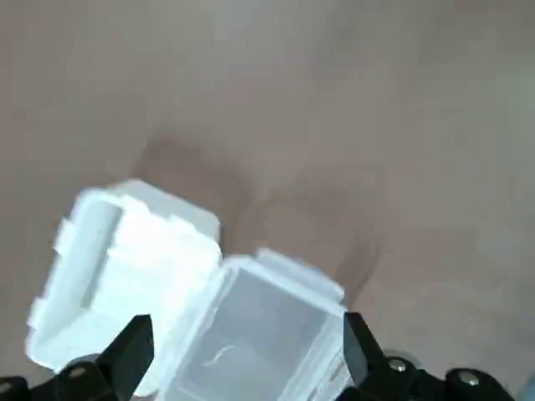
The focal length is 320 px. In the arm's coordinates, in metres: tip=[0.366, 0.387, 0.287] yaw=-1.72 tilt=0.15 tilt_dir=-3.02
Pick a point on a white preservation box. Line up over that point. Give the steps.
White preservation box: at (247, 326)
Going straight down, the gripper lands at: (254, 188)
Gap right in the image ≈ -0.014 m
Gap up in the image ≈ -0.211 m
Image right, in the arm's axes = (cos(yaw), sin(yaw)) = (cos(-1.72), sin(-1.72)) = (-0.149, -0.989)
Image up, in the arm's axes = (-sin(yaw), cos(yaw)) = (0.989, -0.149)
Move = gap right × image right + gap up × image up = -0.014 × (-0.149, -0.989) + (-0.211) × (0.989, -0.149) = (-0.207, 0.045) m
Target = tip + move = (0.366, 0.387) + (-0.207, 0.045) = (0.159, 0.432) m
Length of the move = √((-0.207)² + 0.045²) = 0.212 m
Lined up before moving (within 0.02 m)? 0.212 ≥ 0.02, so no
